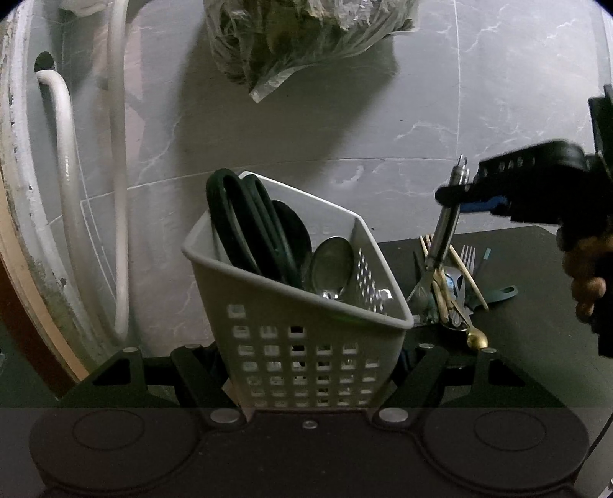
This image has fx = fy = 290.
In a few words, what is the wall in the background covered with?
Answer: Grey marble-look tiles
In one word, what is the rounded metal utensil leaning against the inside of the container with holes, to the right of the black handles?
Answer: Spoon
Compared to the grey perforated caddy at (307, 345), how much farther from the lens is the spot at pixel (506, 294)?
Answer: 21.6 cm
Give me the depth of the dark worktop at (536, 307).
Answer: 29.7 cm
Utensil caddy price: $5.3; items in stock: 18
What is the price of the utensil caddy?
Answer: The utensil caddy costs $5.3.
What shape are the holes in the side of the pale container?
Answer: The holes are roughly square with rounded corners.
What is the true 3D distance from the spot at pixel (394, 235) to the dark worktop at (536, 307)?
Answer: 26.2 cm
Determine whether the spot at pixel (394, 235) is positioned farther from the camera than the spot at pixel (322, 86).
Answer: yes
